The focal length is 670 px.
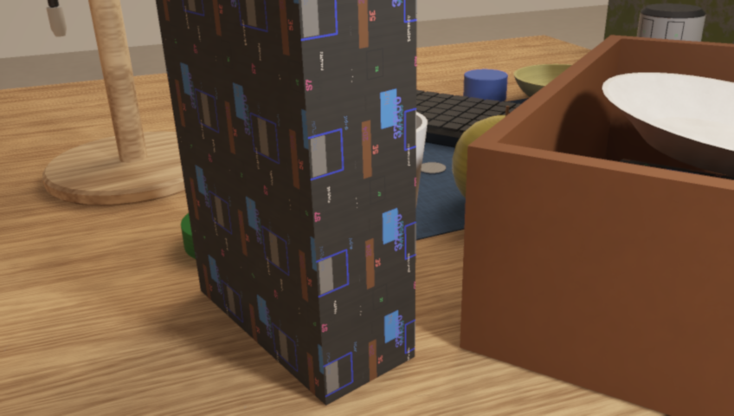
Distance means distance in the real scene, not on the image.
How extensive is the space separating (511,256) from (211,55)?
17.8 cm

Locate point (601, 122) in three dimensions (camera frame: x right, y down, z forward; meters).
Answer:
(0.189, -0.069, 0.539)

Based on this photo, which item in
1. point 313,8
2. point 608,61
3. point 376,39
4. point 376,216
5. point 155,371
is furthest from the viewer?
point 608,61

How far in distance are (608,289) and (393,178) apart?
0.374 feet

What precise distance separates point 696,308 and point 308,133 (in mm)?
187

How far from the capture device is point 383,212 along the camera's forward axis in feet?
1.043

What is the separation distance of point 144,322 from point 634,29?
1.022 meters

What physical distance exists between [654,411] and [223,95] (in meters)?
0.262

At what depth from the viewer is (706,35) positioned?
1004mm

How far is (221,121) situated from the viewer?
1.110ft

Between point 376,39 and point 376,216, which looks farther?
point 376,216

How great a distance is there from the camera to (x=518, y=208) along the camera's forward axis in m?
0.323

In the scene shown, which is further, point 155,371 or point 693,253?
point 155,371

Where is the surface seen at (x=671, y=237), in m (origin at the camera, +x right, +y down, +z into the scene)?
(0.132, 0.013, 0.290)

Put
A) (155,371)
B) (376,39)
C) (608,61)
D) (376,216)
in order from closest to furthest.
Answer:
(376,39) < (376,216) < (155,371) < (608,61)

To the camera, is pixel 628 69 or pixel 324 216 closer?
pixel 324 216

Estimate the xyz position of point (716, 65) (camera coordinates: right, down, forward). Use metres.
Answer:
(0.269, -0.110, 0.515)

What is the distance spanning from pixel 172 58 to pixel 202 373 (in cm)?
17.2

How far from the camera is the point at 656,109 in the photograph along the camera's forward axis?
0.433m

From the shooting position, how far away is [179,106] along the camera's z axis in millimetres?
376

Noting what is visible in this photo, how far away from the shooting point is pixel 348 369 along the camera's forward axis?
0.338 meters

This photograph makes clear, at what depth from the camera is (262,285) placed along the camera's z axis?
14.02 inches

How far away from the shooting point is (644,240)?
297mm
